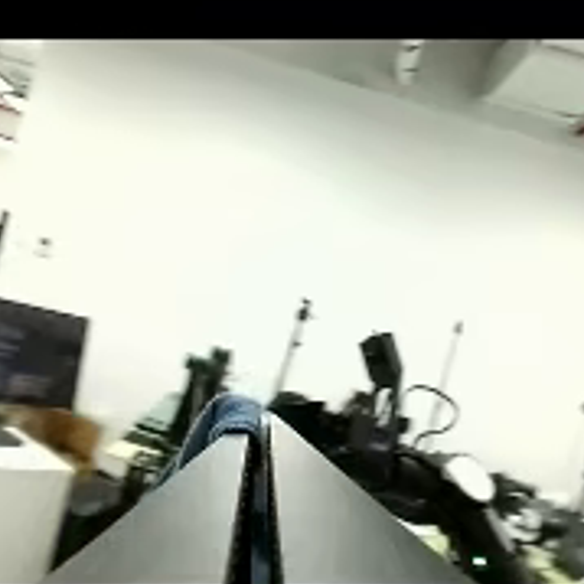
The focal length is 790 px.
Operator: When you look at this photo, can you tell me which of the two, point (158, 220) or point (327, 477), is positioned farther away from the camera that took it?
Robot: Point (158, 220).
Operator: Say the depth of point (223, 269). (Unit: cm) Roughly is fine.
Robot: About 327 centimetres.
Operator: Say which is nearer to the lens: point (347, 543) or point (171, 210).
Robot: Point (347, 543).
Operator: how about point (285, 510), is it farther than 8 centimetres from the camera
True or false?
Robot: True.
